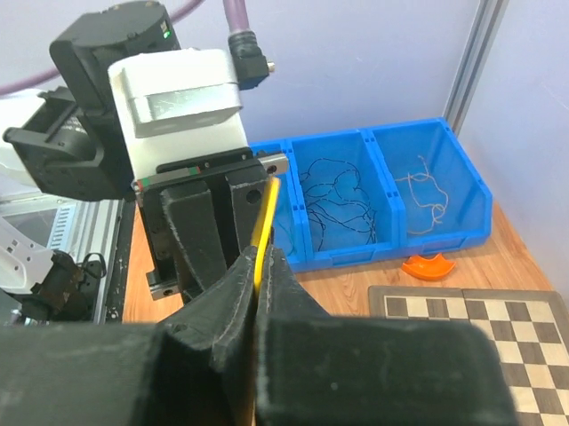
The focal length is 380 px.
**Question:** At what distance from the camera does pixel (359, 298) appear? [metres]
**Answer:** Roughly 0.628 m.

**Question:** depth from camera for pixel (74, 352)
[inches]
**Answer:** Roughly 1.3 in.

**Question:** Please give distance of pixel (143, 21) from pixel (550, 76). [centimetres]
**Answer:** Roughly 59.6 cm.

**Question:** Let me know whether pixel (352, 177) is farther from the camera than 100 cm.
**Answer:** No.

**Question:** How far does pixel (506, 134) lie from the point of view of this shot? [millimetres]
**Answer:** Roughly 677 mm.

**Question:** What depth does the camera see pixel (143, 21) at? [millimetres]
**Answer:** Roughly 199 mm.

